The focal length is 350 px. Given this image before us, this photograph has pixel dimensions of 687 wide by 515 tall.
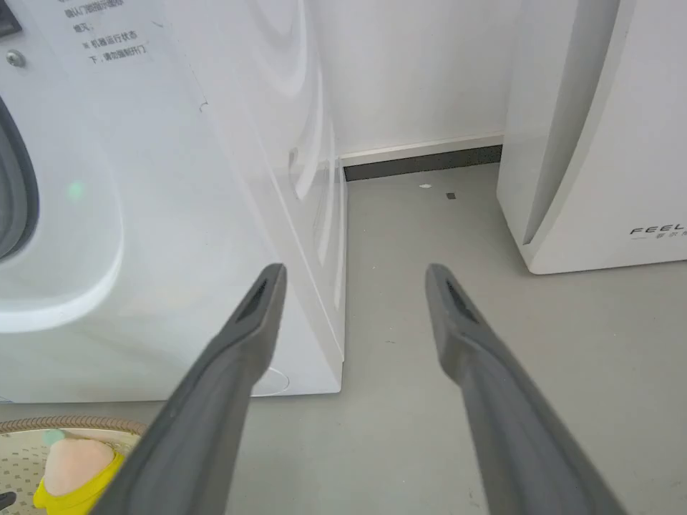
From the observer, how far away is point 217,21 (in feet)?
0.68

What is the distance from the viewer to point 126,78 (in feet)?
0.58

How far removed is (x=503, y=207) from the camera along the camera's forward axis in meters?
0.62

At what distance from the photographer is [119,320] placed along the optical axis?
0.35m

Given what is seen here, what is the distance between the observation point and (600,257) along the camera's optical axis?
0.51 m

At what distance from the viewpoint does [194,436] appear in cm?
6.1

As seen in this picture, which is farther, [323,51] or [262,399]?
[323,51]

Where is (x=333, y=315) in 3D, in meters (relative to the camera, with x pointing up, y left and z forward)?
(-0.077, 0.013, 0.471)

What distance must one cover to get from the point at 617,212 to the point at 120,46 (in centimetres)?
53.3

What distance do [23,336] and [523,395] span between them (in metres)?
0.50

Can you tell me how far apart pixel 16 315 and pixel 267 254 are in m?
0.32

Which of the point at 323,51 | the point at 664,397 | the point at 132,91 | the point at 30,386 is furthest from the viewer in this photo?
the point at 323,51

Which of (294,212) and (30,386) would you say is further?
(30,386)

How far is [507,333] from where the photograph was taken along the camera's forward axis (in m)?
0.51

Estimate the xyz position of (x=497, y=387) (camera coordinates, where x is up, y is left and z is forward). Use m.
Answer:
(-0.027, -0.032, 0.072)

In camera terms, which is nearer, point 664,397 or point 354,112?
point 664,397

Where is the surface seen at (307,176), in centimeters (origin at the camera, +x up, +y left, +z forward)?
(9.5, 4.2, 41.0)

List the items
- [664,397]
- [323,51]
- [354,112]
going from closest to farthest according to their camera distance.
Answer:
[664,397] < [323,51] < [354,112]

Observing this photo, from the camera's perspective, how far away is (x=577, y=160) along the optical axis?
0.39 m

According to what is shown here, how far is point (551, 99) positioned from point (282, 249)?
355 millimetres

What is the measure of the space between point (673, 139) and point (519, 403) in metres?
0.45

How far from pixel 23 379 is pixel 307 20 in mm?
661

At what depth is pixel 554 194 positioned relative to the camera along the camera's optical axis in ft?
1.53
